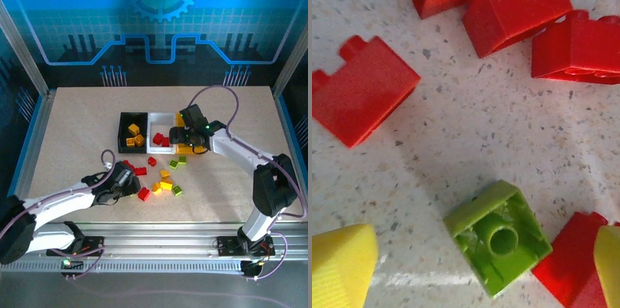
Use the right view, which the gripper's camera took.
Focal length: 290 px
[request] How wide does the lime green brick at 498,236 measure?
[reply] I'd put it at 0.031 m.
[request] Taking depth into account, what's the distance between the lime green brick at 498,236 and the red brick at 570,262?
[reply] Just about 0.036 m.
